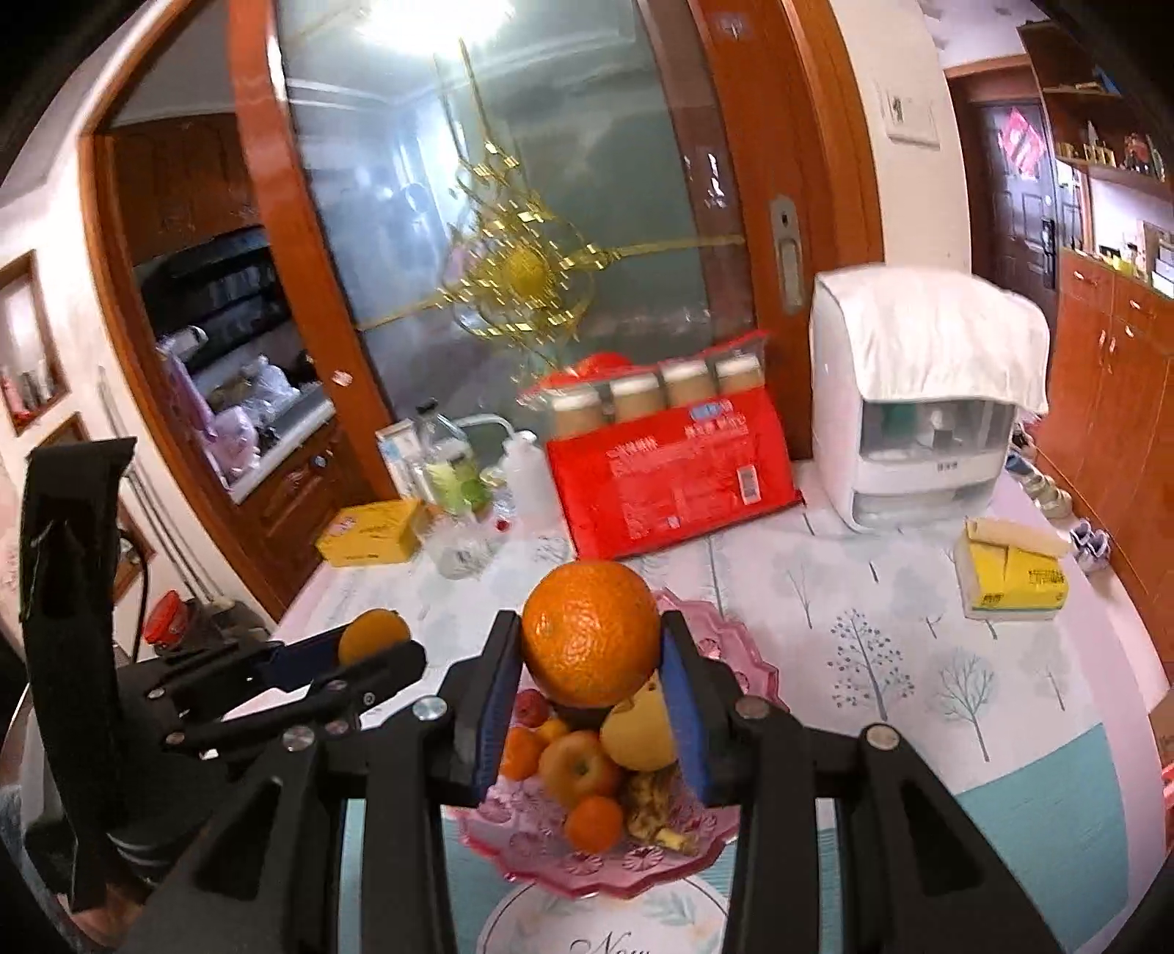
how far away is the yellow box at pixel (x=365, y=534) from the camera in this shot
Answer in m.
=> Estimated at 0.644 m.
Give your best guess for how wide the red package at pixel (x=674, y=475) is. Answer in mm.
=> Best guess: 150 mm.
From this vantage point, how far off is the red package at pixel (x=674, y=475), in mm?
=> About 497 mm from the camera.
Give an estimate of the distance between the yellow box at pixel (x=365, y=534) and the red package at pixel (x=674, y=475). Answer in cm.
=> approx 47.9 cm
